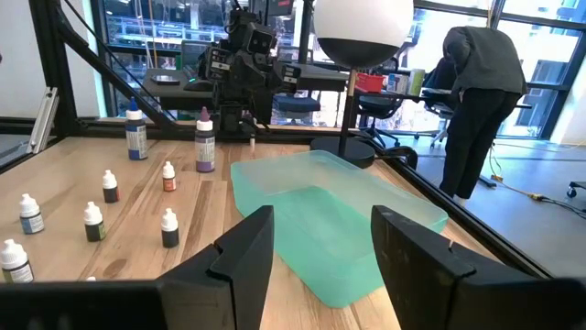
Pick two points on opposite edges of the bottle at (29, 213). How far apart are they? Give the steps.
Real size ≈ 4.8 cm
Edges: (24, 194), (35, 232)
Size in pixels = √((35 − 24)² + (232 − 194)²) = 40 px
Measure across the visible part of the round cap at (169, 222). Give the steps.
Real size ≈ 2.7 cm
Edges: (169, 208), (169, 231)
Size in pixels = 231 − 208 = 23 px
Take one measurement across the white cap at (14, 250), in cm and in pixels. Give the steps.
Real size ≈ 2.4 cm
Edges: (14, 241), (14, 268)
Size in pixels = 268 − 241 = 27 px
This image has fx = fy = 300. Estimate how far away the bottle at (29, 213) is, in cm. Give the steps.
Distance = focal length × real size / size in pixels = 300 × 4.8 / 40 = 36.0 cm
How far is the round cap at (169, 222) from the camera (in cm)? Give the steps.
Distance = focal length × real size / size in pixels = 300 × 2.7 / 23 = 35.2 cm
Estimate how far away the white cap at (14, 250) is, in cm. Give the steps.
Distance = focal length × real size / size in pixels = 300 × 2.4 / 27 = 26.7 cm
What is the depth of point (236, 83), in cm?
53.2
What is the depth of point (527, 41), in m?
3.612
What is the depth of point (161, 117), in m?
0.695
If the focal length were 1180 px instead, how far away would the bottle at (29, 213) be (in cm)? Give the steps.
Distance = focal length × real size / size in pixels = 1180 × 4.8 / 40 = 141.6 cm
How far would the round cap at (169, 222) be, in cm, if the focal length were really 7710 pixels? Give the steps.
Distance = focal length × real size / size in pixels = 7710 × 2.7 / 23 = 905.1 cm
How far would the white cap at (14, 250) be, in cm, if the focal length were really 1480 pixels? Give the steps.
Distance = focal length × real size / size in pixels = 1480 × 2.4 / 27 = 131.6 cm
